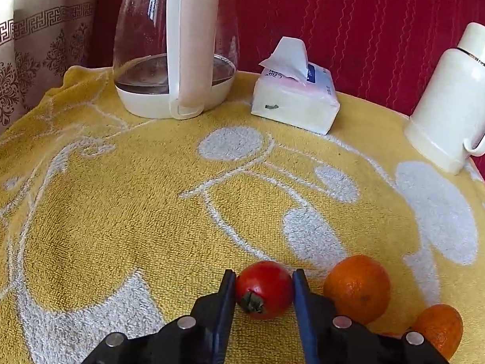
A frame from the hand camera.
### Planning a pinch grasp: is the red fruit narrower than the 1.3 cm finger gap?
No

